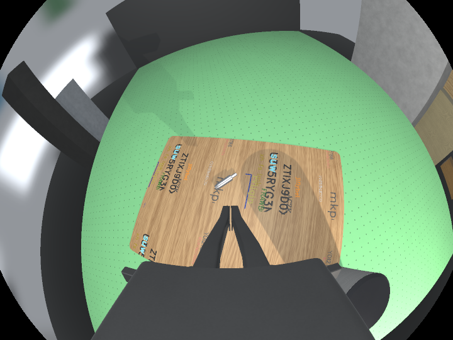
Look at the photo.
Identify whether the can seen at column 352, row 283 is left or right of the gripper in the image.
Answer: Right
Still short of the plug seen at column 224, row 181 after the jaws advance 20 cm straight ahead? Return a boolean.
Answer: False
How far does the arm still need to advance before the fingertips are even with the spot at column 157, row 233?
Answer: ~7 cm
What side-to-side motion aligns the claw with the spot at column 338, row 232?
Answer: 17 cm right
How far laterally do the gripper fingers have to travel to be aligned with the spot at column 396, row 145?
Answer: 43 cm right
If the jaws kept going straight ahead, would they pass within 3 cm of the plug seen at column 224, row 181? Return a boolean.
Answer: True
